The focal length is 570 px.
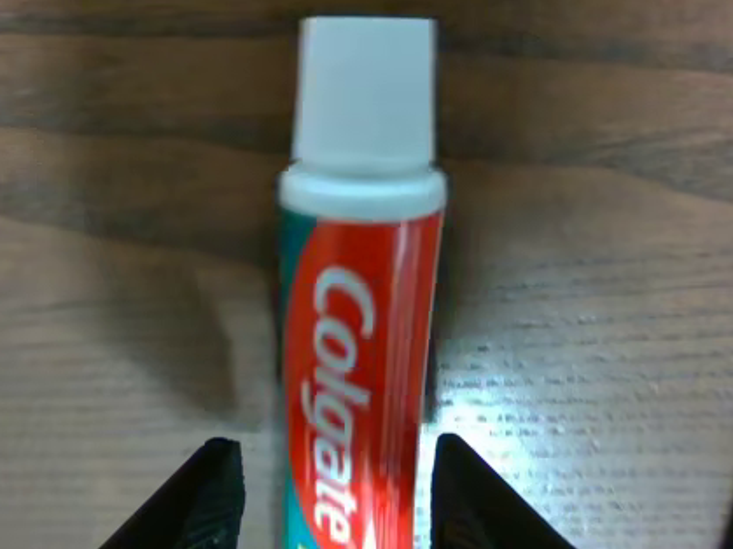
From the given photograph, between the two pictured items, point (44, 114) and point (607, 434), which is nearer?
point (44, 114)

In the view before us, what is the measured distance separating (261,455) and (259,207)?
49mm

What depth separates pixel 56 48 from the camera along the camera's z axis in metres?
0.080

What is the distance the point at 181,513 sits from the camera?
68mm

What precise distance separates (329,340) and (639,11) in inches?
2.48

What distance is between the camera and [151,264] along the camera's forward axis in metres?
0.093

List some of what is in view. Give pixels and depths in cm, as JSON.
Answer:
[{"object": "toothpaste tube", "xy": [359, 298], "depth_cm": 7.8}]

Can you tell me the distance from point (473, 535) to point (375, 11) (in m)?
0.069

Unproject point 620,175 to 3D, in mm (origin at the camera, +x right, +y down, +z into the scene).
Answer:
(39, -15, 90)

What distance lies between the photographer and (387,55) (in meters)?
0.075

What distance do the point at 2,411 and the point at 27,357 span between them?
0.046 ft

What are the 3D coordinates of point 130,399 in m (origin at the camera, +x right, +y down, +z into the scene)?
(-0.044, 0.023, 0.102)

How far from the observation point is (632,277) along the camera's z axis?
0.096 m

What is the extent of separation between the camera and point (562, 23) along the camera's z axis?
0.267ft

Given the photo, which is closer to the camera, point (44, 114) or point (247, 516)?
point (44, 114)

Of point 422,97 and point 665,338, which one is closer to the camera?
point 422,97

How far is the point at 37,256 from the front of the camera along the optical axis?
92mm

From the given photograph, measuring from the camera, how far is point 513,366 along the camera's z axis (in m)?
0.102
